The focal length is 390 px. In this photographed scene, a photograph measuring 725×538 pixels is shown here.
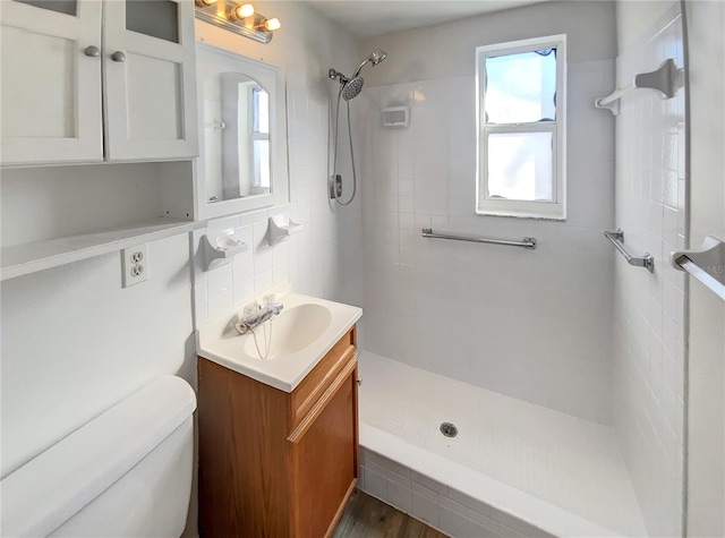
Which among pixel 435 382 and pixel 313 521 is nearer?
pixel 313 521

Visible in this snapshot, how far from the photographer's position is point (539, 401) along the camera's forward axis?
2.30 metres

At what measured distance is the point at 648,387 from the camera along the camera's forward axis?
1.49m

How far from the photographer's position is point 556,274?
7.07 ft

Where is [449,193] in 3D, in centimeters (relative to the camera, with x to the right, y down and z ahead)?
(53, -46, 238)

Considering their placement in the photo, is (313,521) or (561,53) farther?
(561,53)

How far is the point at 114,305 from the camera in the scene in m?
1.12

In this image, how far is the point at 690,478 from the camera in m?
1.11

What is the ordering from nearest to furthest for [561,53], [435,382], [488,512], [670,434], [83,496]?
[83,496] → [670,434] → [488,512] → [561,53] → [435,382]

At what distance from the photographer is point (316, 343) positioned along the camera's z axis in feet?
4.61

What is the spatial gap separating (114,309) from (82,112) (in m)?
0.56

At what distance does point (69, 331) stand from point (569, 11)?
2495mm

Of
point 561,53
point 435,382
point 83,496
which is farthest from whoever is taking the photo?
point 435,382

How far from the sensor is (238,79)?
1554 millimetres

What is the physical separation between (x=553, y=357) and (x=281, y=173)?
1811 mm

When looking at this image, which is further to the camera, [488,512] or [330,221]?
[330,221]

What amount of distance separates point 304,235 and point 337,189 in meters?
0.45

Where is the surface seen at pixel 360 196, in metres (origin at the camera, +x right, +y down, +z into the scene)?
(-0.01, -0.49, 2.63)

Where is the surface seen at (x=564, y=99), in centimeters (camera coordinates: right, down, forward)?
(105, -89, 203)

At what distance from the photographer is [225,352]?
1.36 metres

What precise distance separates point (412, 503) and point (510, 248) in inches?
56.2

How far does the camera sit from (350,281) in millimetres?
2604

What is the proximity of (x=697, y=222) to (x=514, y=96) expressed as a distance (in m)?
1.46
